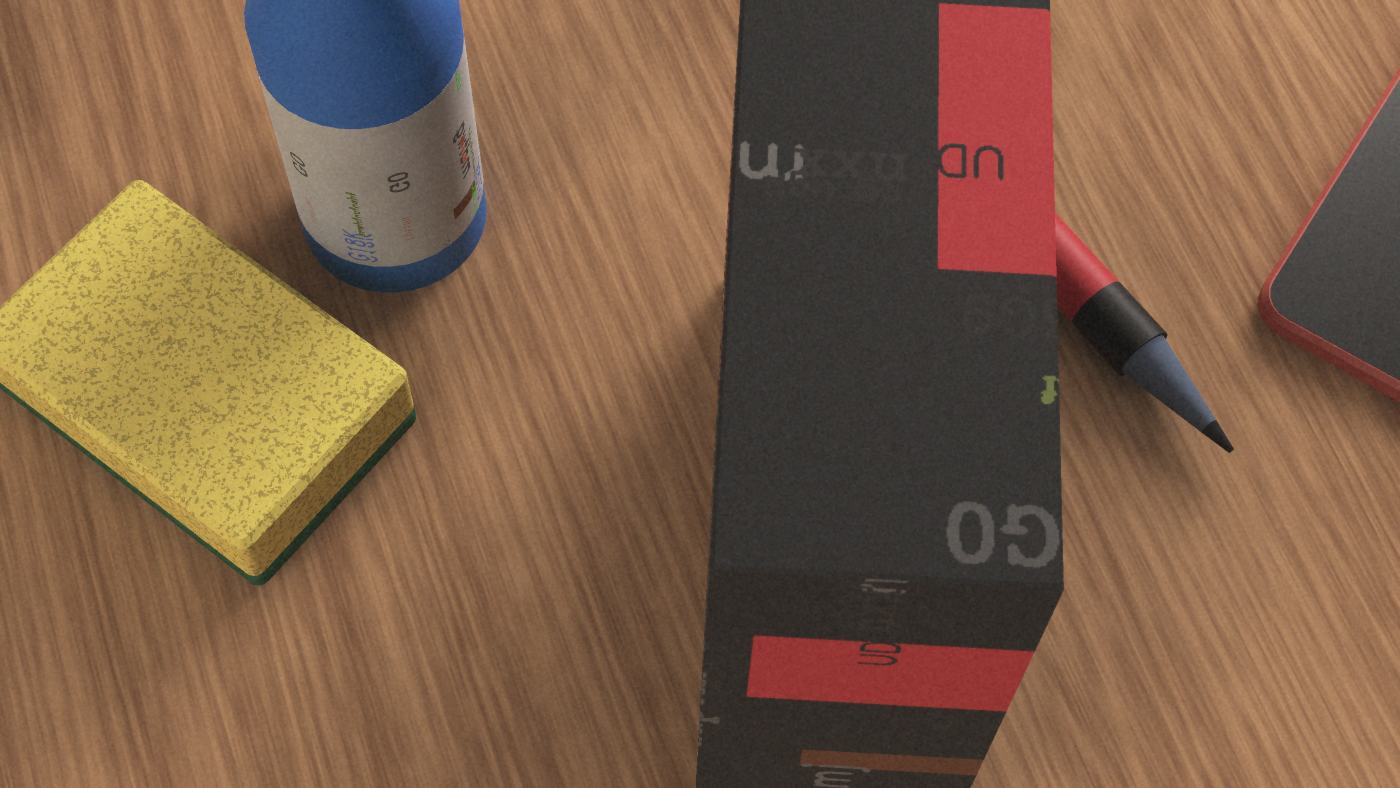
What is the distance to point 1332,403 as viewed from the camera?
1.968 ft

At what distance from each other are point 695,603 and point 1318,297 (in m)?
0.198

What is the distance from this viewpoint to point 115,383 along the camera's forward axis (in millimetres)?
564

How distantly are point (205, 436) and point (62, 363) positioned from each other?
45 mm

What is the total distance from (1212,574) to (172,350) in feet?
0.932

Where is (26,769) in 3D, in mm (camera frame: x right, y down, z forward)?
(-172, 96, 546)

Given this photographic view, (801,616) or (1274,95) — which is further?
(1274,95)

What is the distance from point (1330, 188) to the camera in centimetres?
62.2

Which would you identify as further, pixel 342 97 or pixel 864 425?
pixel 342 97

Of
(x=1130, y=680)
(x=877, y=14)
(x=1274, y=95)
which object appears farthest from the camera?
(x=1274, y=95)

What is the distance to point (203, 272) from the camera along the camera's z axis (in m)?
0.579

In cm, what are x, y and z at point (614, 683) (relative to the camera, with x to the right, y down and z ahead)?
(-2.2, 7.6, 56.0)

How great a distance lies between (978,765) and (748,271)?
0.133 meters

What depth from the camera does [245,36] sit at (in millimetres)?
648

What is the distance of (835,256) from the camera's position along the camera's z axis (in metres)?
0.395

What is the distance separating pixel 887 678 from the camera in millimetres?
413

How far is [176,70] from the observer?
642 millimetres
